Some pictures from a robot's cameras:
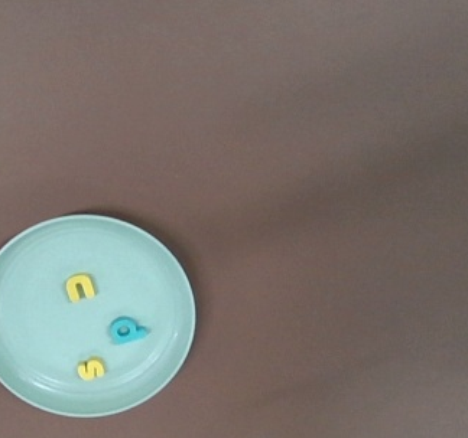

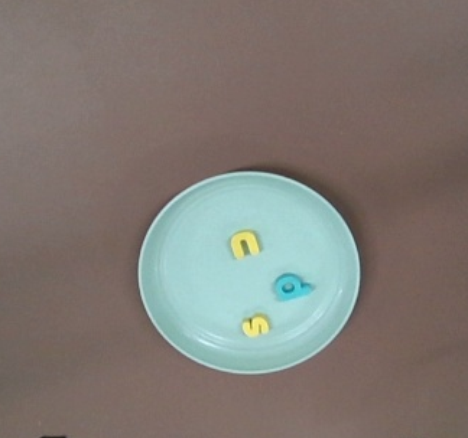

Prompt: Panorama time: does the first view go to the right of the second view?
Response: yes

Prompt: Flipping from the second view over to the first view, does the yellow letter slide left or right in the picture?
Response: left

